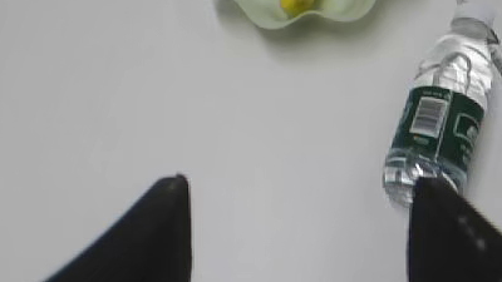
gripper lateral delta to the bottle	right 116 millimetres
